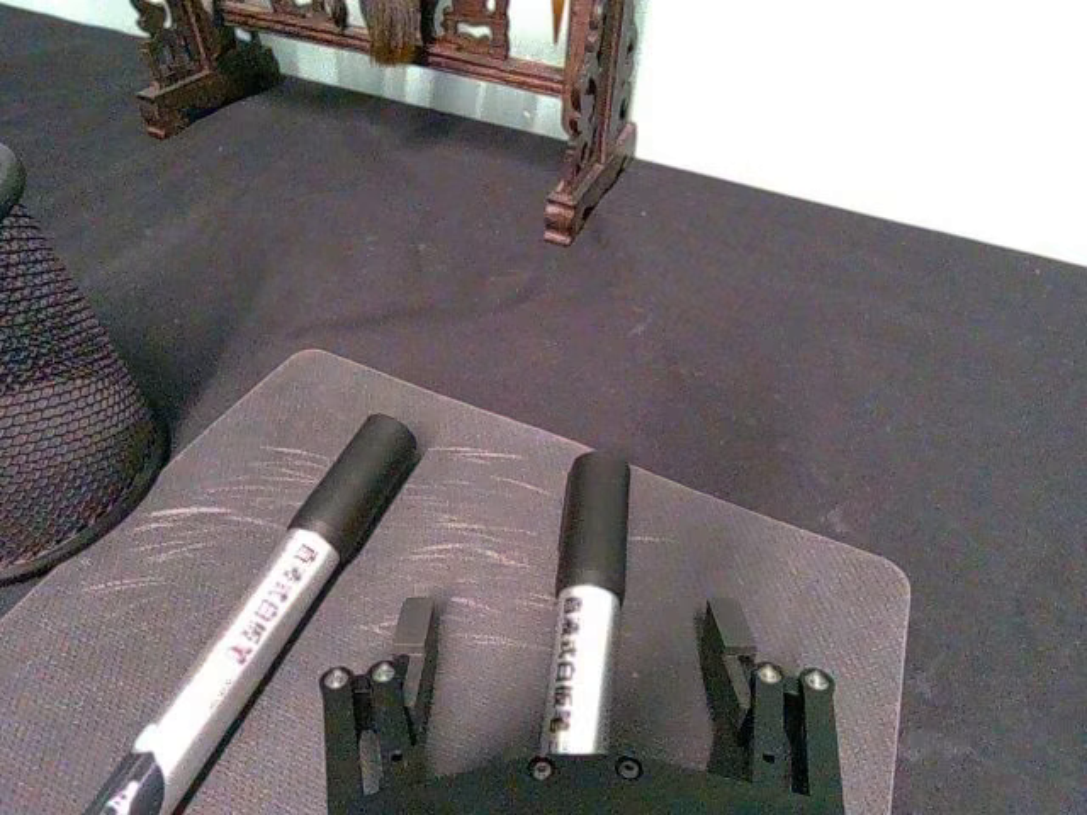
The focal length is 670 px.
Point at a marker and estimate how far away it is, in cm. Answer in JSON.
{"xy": [148, 781], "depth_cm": 14.3}
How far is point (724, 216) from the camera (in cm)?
34.0
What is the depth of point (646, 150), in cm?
37.7
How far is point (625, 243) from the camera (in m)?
0.321
